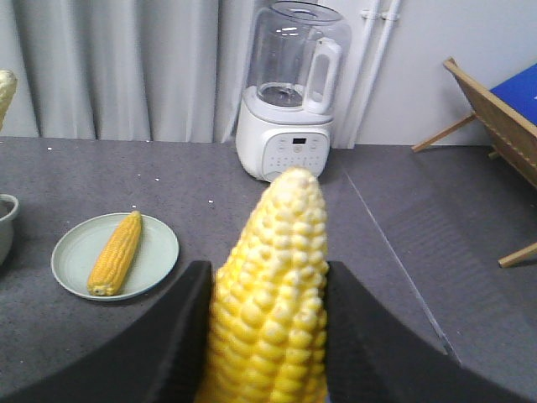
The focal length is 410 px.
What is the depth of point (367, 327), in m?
0.084
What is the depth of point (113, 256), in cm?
65.3
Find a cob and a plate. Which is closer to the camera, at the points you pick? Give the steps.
Cob: pixel (267, 321), depth ~ 10.1 cm
Plate: pixel (75, 253), depth ~ 70.3 cm
Depths: 10.1 < 70.3
Closer: cob
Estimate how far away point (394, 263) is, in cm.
76.9
